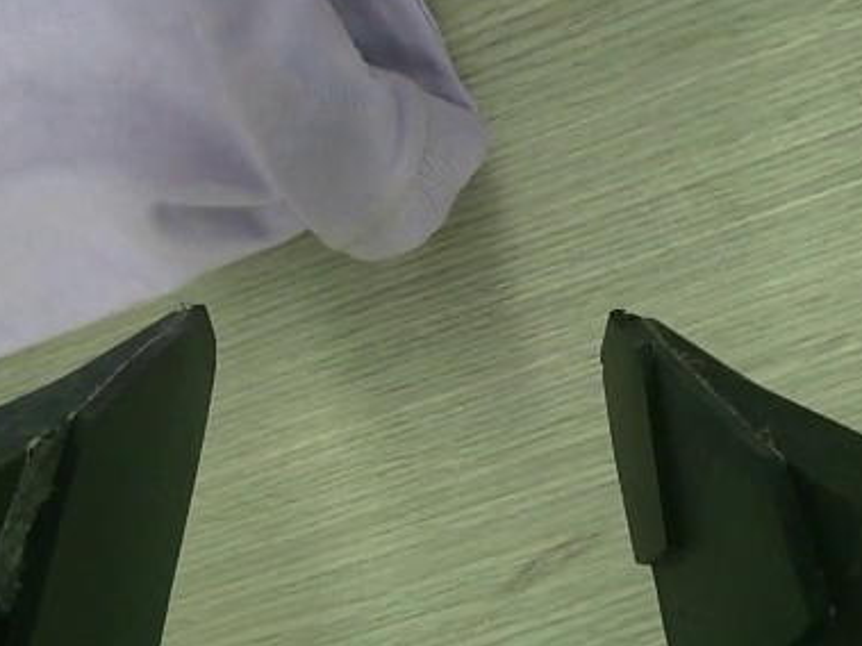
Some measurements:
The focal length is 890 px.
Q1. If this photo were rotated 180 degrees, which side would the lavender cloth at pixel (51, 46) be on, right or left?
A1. Right.

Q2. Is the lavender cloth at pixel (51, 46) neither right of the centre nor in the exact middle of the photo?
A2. Yes.

